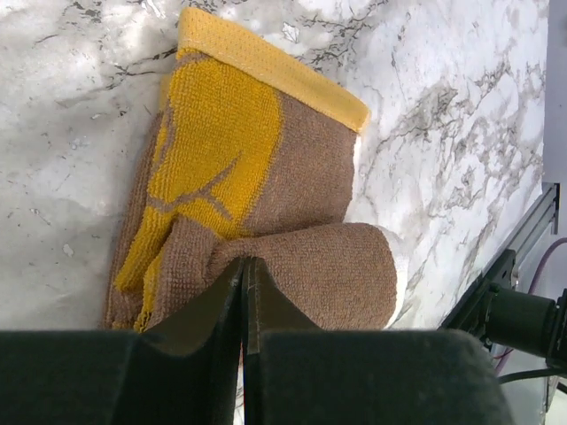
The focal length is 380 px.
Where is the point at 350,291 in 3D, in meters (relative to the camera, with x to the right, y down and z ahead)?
(0.029, 0.034, 0.167)

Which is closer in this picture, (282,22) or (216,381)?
(216,381)

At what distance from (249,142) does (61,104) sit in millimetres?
70

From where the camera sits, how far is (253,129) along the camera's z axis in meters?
0.161

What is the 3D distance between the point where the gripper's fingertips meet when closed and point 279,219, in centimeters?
3.6

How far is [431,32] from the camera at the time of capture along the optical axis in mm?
296

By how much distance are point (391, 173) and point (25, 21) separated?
227 millimetres

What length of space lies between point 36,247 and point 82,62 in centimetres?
6.3

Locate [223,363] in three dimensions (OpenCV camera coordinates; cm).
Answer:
(-1.3, 3.2, 8.1)

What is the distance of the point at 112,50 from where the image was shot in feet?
0.429

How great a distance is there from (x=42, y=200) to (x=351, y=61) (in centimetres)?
18.1

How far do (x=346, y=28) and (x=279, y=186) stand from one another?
11.2 centimetres

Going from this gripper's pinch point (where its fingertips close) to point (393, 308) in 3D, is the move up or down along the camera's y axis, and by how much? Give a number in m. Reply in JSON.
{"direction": "down", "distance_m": 0.025}

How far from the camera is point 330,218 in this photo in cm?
20.0

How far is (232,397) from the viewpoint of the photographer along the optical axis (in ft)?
0.337

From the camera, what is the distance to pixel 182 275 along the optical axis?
138 mm

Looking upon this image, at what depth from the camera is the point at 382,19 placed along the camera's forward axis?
24.7cm

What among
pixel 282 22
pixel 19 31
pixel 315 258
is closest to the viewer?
pixel 19 31

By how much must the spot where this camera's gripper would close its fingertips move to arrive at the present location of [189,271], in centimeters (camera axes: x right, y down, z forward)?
(-2.0, 0.1, -0.9)

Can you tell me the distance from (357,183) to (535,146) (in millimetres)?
424

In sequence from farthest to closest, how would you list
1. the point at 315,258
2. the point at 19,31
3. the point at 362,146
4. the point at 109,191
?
1. the point at 362,146
2. the point at 315,258
3. the point at 109,191
4. the point at 19,31

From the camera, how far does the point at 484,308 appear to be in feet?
1.388

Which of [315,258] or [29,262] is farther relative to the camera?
[315,258]

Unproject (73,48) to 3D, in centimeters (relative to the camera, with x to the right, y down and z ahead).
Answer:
(-6.9, -5.4, 12.2)

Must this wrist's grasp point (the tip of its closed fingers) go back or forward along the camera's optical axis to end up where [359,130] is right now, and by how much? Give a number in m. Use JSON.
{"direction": "forward", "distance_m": 0.058}

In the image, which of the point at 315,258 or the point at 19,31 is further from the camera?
the point at 315,258

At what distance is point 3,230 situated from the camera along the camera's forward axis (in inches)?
4.46
